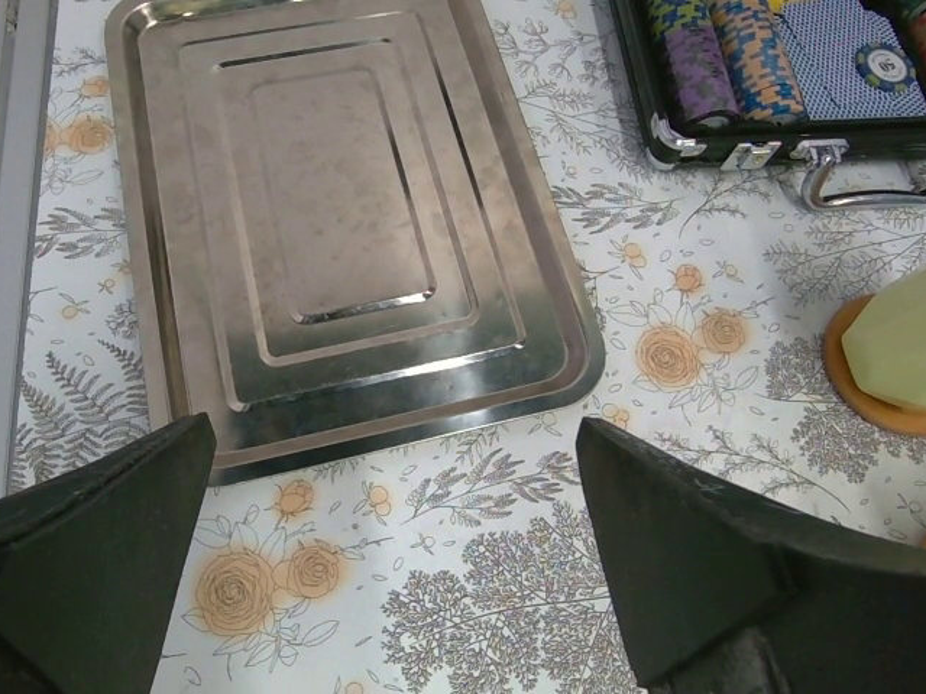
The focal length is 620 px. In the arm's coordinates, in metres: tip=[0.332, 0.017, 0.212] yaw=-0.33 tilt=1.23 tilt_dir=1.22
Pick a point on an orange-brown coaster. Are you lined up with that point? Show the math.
Orange-brown coaster: pixel (915, 422)
Where the gripper would land if lowered straight down: (379, 516)
Offset right in the image ≈ 0.312 m
Offset up in the image ≈ 0.054 m
Image right, in the arm's axes = (cos(yaw), sin(yaw)) = (cos(-0.33), sin(-0.33)) = (0.946, -0.324)
Image up, in the arm's axes = (-sin(yaw), cos(yaw)) = (0.324, 0.946)
Move = offset right × image right + offset up × image up = 0.312 × (0.946, -0.324) + 0.054 × (0.324, 0.946) = (0.313, -0.050) m
Goal = tip + move = (0.332, 0.017) + (0.313, -0.050) = (0.645, -0.033) m
Length of the move = √(0.313² + (-0.050)²) = 0.317 m
Lined up (within 0.02 m)? 0.317 ≥ 0.02, so no
